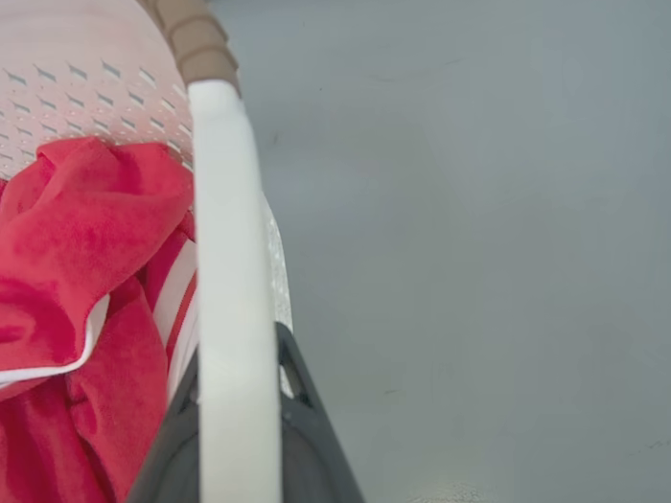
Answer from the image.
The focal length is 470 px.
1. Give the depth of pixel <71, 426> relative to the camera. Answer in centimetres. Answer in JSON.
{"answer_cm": 14.5}
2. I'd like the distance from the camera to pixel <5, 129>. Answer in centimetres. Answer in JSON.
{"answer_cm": 17.8}
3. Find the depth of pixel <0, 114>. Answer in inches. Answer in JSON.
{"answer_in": 6.8}
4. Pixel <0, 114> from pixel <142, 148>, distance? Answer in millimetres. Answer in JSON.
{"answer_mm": 61}
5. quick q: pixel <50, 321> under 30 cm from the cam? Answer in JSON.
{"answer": true}
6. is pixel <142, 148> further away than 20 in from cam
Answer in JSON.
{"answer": false}
